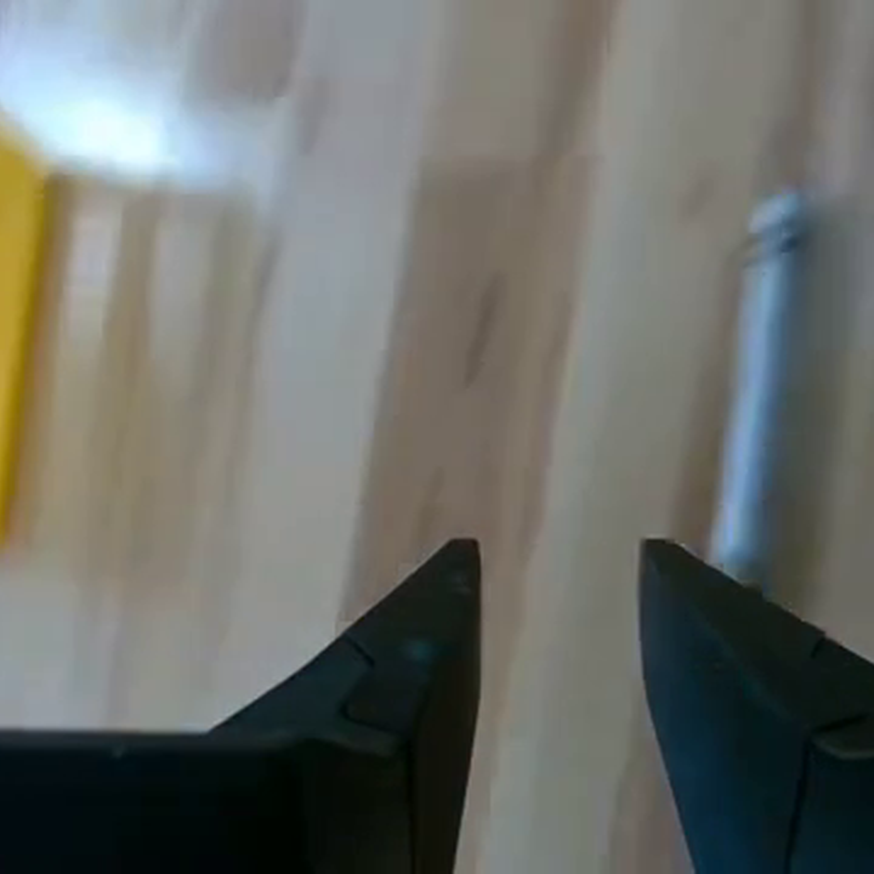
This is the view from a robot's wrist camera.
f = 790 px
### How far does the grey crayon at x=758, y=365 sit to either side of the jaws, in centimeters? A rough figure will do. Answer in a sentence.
Centering the tool tip on the grey crayon at x=758, y=365 calls for a sideways translation of 4 cm right.

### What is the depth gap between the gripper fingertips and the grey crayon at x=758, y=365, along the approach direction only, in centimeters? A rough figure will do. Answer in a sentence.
In the gripper's forward direction, the gap from the tips to the grey crayon at x=758, y=365 measures 4 cm.

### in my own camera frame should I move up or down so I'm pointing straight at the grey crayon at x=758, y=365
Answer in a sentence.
In the wrist camera image, pointing straight at the grey crayon at x=758, y=365 requires the gripper to move up.

